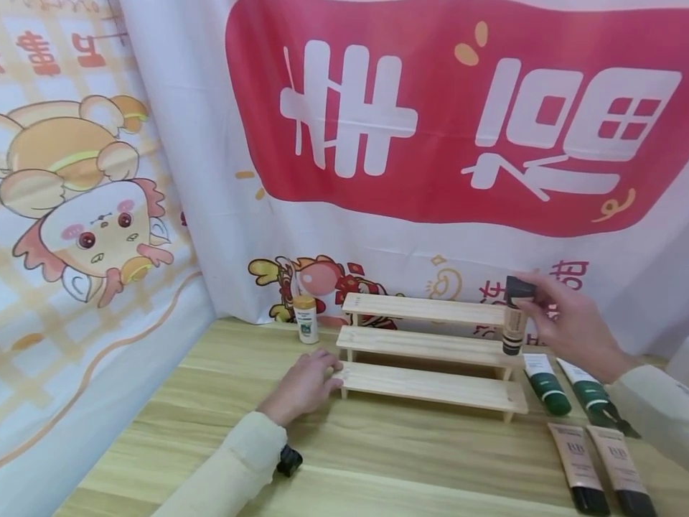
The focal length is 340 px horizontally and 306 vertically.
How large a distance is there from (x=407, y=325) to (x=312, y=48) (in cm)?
54.2

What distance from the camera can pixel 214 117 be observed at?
1.794ft

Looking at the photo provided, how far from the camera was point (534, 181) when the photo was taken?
49.7cm

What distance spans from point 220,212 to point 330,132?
27.0 centimetres

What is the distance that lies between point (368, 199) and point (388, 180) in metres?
0.048

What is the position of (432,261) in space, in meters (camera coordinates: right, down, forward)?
(0.155, 0.005, 0.602)

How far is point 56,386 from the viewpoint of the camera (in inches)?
18.49

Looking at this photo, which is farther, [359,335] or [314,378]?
[359,335]

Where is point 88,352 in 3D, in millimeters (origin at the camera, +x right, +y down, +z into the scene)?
(-370, 151, 510)

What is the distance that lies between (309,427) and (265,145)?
0.499 meters

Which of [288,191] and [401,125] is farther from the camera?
[288,191]

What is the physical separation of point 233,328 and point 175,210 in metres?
0.302

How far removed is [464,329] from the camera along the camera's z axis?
0.675m

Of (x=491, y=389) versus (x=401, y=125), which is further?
(x=491, y=389)

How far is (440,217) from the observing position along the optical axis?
560 millimetres

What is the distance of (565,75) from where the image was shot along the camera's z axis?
0.419 m

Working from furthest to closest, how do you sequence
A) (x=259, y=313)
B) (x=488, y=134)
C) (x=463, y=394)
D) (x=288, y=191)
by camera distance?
(x=259, y=313) > (x=288, y=191) > (x=463, y=394) > (x=488, y=134)

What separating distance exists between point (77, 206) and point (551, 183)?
657 mm

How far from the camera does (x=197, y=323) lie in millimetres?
731

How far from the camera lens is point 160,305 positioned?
62.9cm

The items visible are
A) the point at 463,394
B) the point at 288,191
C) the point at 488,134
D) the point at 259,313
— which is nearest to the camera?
the point at 488,134

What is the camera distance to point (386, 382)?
0.554 metres

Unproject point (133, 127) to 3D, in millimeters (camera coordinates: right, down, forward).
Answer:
(-320, -222, 532)
